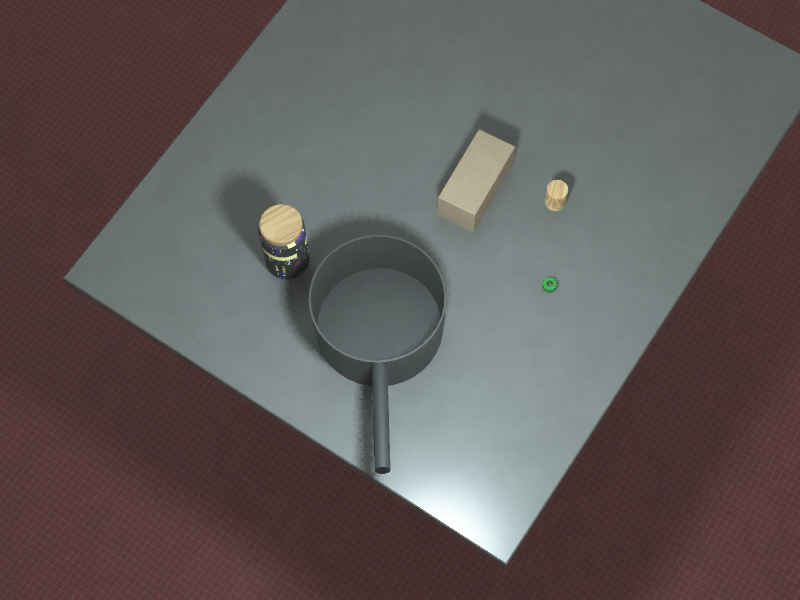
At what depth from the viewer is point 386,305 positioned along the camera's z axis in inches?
94.55

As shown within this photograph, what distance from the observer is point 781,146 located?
333.2 cm

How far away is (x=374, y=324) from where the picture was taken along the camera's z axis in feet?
7.84

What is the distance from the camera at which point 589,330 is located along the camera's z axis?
7.830ft

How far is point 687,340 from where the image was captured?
124.85 inches

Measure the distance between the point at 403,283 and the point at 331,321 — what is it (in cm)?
12.6

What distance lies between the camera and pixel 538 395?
234.9 centimetres

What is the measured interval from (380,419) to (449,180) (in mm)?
422

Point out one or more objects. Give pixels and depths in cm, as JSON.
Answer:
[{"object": "cylinder", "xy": [556, 195], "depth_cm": 242.5}, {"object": "jar", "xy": [284, 241], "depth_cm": 229.7}]

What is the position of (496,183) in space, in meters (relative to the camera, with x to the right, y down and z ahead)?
(0.149, -0.180, 2.433)

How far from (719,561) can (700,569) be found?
4.0cm

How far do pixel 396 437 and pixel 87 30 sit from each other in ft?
5.06

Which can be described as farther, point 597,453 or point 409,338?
point 597,453

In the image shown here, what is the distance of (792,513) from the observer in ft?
9.96

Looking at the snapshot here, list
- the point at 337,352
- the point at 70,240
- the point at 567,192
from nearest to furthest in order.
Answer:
the point at 337,352
the point at 567,192
the point at 70,240

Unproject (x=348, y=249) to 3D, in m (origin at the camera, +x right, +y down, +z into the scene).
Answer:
(-0.076, -0.075, 2.338)

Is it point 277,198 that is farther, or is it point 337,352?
point 277,198

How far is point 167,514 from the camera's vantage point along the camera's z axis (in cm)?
305.0
